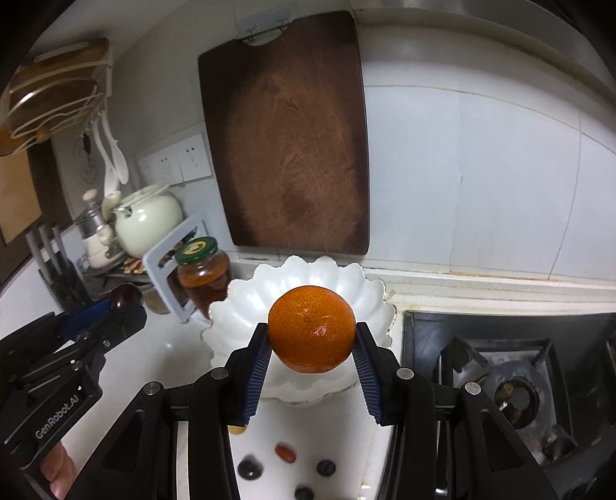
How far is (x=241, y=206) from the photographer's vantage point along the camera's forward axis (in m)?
0.406

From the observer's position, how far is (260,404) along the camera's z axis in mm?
283

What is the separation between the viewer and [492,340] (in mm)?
288

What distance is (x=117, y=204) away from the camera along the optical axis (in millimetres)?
325

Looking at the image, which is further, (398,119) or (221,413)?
(398,119)

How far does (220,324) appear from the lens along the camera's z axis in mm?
354

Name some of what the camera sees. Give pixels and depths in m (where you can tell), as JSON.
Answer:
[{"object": "gas stove", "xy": [512, 384]}, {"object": "plum", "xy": [125, 297], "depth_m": 0.119}]

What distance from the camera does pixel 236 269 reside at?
1.722 feet

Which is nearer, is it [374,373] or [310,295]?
[374,373]

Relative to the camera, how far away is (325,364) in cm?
9.9

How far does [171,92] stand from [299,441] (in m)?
0.637

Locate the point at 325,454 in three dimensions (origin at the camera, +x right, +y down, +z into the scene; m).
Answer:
(0.017, 0.226, 0.215)

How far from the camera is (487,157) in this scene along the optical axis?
10.01 inches

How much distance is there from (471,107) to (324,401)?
45.9cm

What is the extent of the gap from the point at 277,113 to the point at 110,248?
47.6 centimetres

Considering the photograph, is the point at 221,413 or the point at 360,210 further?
the point at 360,210

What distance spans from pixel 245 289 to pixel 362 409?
0.279m

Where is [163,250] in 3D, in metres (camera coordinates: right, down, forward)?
(-0.265, -0.026, 0.367)
